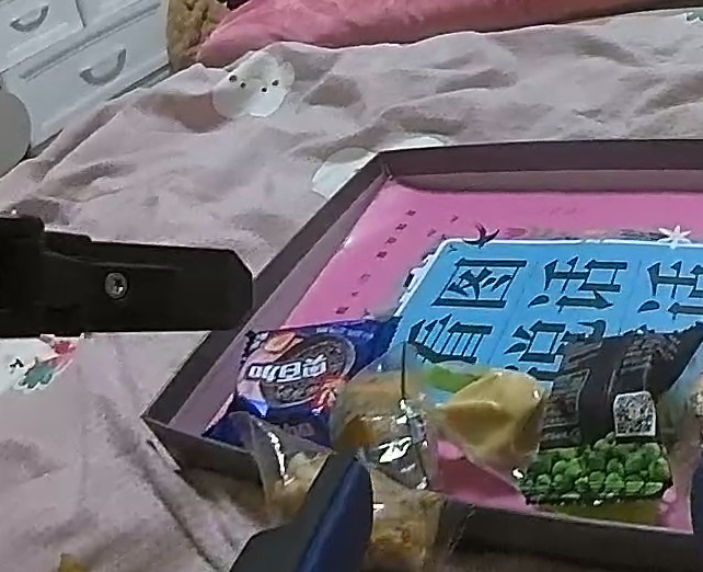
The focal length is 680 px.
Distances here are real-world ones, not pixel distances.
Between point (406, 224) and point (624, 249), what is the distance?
12.8 cm

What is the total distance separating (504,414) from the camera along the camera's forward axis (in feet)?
0.679

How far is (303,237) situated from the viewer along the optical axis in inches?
14.01

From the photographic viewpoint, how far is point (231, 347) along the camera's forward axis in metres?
0.312

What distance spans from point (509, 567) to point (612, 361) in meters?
0.072

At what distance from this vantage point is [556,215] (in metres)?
0.337

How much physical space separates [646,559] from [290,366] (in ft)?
0.515

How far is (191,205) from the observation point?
1.580 feet

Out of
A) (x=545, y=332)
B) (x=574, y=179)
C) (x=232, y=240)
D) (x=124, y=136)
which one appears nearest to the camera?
(x=545, y=332)

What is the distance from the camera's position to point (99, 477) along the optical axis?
0.279m

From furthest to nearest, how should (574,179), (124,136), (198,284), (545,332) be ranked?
(124,136) > (574,179) > (545,332) > (198,284)

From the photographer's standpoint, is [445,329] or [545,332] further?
[445,329]

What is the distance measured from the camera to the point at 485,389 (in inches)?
8.38

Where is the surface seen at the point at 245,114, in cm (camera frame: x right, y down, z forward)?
(-10.9, -16.4, 64.1)

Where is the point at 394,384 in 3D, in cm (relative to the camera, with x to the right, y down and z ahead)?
(1.3, 3.1, 21.1)

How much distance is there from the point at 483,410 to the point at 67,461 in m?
0.209

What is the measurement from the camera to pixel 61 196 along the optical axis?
559 millimetres

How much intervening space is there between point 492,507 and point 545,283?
5.64 inches

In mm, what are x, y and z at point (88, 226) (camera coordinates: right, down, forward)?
(-216, -47, 514)

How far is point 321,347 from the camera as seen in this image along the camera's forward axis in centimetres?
27.3

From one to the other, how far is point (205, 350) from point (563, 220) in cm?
18.8

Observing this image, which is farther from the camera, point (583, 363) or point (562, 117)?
point (562, 117)

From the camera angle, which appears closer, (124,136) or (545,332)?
(545,332)
